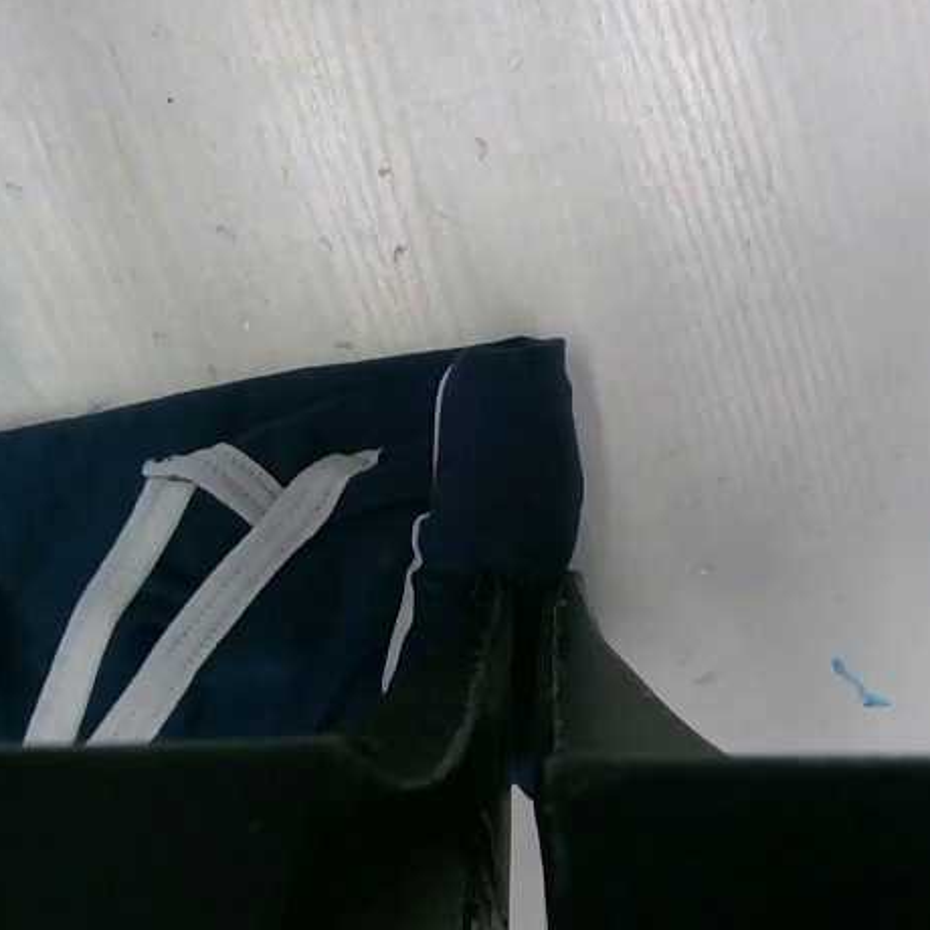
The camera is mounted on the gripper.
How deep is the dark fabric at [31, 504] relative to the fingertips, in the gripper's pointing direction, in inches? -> Roughly 0.3 inches ahead of the tips.
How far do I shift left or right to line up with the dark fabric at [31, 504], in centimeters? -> It comes to 9.4 centimeters left.
